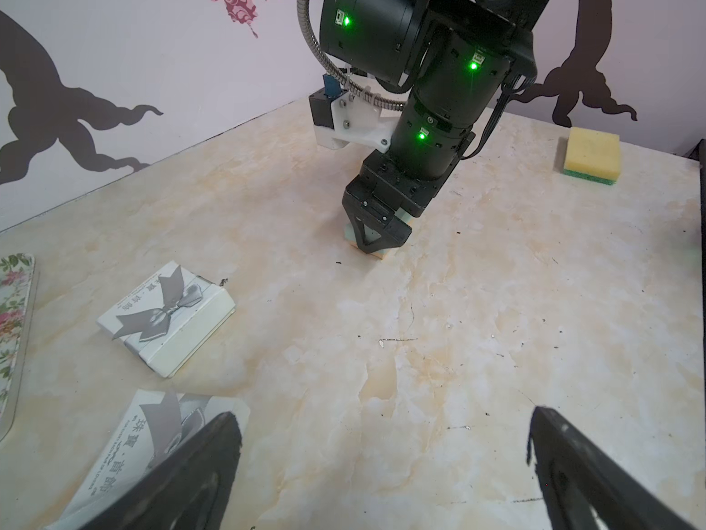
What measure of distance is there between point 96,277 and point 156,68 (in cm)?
33.9

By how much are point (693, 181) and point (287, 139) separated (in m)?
0.633

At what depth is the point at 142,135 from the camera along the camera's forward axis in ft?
1.712

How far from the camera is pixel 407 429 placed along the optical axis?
0.228m

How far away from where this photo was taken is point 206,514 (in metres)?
0.086

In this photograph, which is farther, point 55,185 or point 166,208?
point 55,185

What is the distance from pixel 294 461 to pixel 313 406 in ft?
0.118

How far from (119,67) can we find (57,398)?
434mm

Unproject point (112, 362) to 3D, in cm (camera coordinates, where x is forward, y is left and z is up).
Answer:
(28.7, 20.5, -7.8)

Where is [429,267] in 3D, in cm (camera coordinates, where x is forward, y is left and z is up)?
(32.8, -8.6, -0.2)

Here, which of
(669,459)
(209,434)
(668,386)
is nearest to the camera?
(209,434)

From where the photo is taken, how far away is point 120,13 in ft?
1.482

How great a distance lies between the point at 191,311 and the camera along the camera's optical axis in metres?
0.269

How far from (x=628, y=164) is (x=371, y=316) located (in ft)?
1.551

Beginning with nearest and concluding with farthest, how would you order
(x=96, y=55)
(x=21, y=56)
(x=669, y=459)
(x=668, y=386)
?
(x=669, y=459), (x=668, y=386), (x=21, y=56), (x=96, y=55)

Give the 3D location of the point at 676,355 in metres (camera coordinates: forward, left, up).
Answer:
(0.240, -0.282, -0.075)

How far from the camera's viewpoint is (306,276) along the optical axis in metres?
0.333

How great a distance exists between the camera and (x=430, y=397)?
0.240m

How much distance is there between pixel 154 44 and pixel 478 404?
0.635m

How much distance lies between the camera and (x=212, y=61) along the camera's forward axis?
1.825 feet

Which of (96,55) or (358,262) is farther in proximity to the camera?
(96,55)

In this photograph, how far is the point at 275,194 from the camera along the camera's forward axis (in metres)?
0.437

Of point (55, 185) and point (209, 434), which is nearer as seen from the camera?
point (209, 434)
